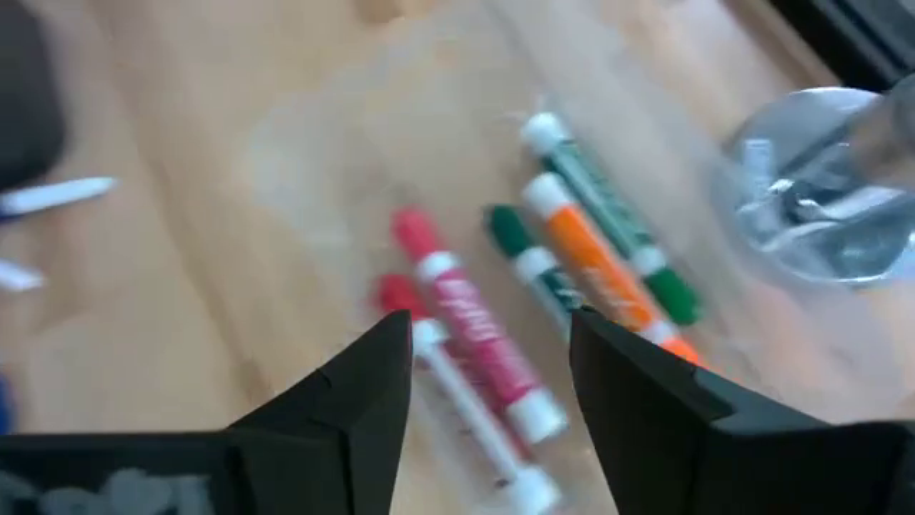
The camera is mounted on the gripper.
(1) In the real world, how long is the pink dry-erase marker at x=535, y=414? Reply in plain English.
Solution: Approximately 12.1 centimetres.
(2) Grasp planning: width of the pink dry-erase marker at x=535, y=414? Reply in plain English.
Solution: Something like 1.9 centimetres.
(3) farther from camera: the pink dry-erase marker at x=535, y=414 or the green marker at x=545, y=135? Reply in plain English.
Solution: The green marker is the farther one.
